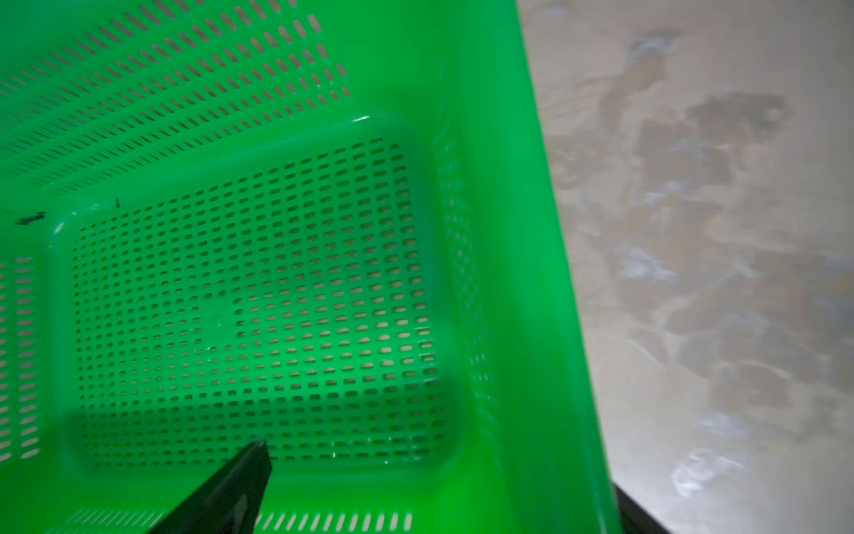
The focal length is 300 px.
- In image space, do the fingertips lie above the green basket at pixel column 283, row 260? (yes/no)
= No
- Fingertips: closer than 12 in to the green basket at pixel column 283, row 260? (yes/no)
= Yes
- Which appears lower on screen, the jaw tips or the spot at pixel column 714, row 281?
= The jaw tips
